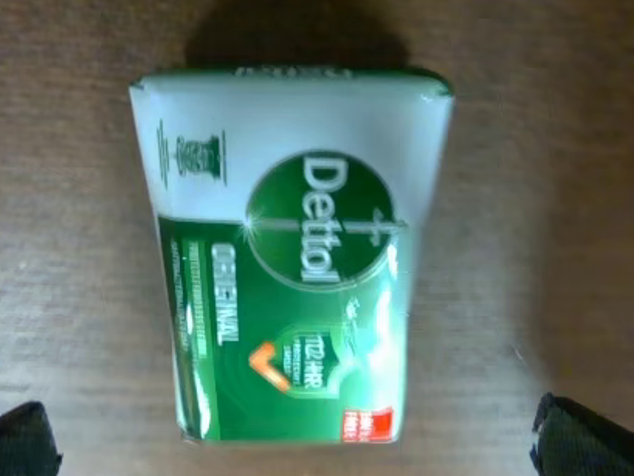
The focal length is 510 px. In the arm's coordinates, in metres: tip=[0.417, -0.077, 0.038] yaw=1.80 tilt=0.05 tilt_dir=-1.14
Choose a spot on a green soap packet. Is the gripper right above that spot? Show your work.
Green soap packet: pixel (290, 149)
Spot straight below the gripper: (300, 368)
Gap right in the image ≈ -0.003 m
Gap up in the image ≈ 0.049 m
Image right, in the arm's axes = (cos(yaw), sin(yaw)) = (cos(1.80), sin(1.80)) = (-0.227, 0.974)
Image up, in the arm's axes = (-sin(yaw), cos(yaw)) = (-0.974, -0.227)
Move = gap right × image right + gap up × image up = -0.003 × (-0.227, 0.974) + 0.049 × (-0.974, -0.227) = (-0.047, -0.014) m
New position = tip + move = (0.417, -0.077) + (-0.047, -0.014) = (0.370, -0.091) m
Distance to move = √((-0.047)² + (-0.014)²) = 0.049 m
Lined up (within 0.02 m)? 0.049 ≥ 0.02, so no
